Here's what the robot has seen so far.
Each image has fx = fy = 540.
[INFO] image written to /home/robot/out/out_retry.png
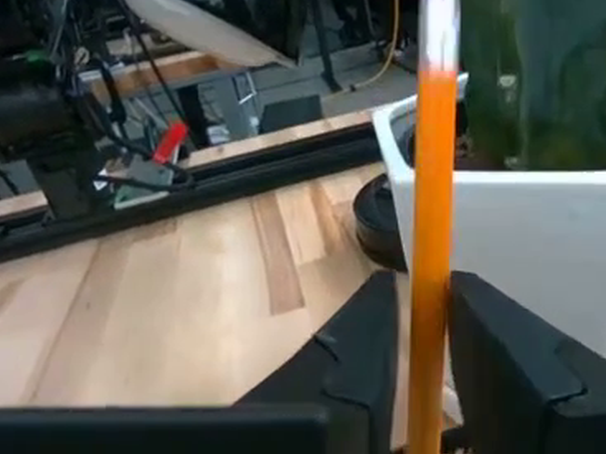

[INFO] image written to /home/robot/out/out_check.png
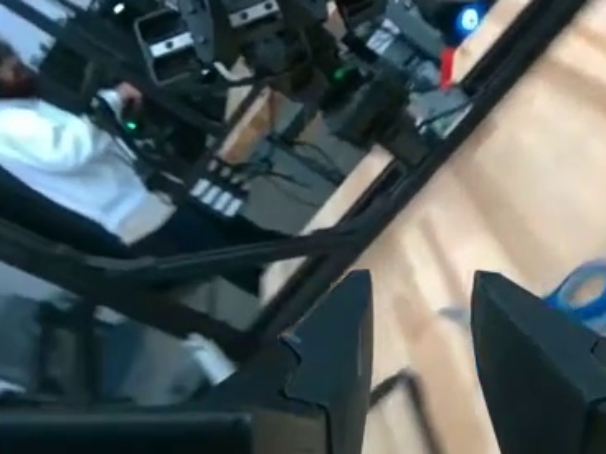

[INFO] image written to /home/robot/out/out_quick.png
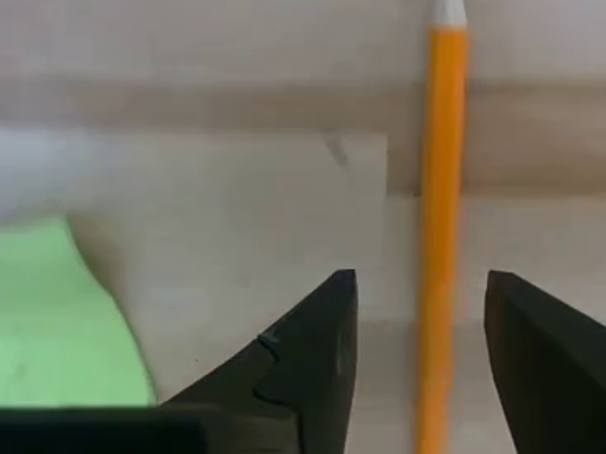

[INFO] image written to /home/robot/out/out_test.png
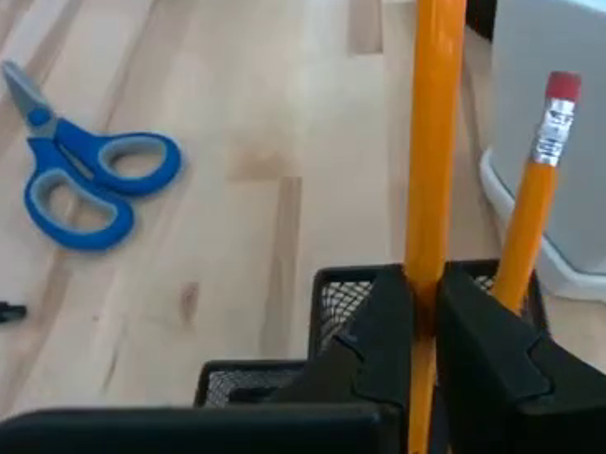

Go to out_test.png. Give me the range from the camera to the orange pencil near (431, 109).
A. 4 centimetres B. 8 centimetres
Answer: B
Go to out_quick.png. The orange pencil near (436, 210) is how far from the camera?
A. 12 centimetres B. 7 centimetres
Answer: A
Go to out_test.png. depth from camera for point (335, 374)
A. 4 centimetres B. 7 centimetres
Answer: B
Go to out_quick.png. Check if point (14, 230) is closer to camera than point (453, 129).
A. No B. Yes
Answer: A
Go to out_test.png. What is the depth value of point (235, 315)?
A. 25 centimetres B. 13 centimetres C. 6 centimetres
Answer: A
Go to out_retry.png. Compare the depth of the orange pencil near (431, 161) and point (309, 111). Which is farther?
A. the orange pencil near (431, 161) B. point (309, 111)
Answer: B
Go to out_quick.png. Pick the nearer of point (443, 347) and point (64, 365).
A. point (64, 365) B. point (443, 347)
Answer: B
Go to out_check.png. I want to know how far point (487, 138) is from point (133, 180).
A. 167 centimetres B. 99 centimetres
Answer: A
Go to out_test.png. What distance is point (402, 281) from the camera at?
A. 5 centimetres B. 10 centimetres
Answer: B
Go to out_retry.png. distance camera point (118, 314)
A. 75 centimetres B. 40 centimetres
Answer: B
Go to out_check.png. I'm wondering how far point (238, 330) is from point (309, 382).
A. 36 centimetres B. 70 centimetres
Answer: B
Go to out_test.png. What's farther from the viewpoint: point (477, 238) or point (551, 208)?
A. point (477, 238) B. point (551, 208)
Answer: A
